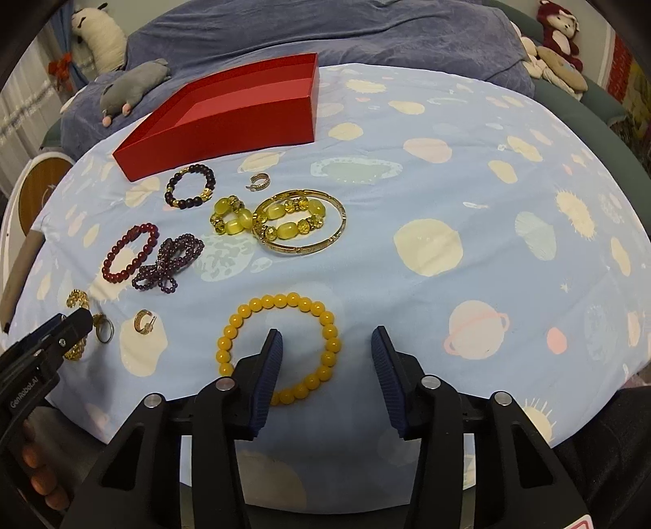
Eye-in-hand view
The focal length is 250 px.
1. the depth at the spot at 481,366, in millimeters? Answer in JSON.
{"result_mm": 107}
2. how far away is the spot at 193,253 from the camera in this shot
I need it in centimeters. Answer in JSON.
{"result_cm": 15.5}
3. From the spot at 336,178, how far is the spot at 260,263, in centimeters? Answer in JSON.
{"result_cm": 8.8}
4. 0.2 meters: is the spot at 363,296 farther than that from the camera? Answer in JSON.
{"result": false}
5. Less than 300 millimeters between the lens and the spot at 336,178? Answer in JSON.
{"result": true}
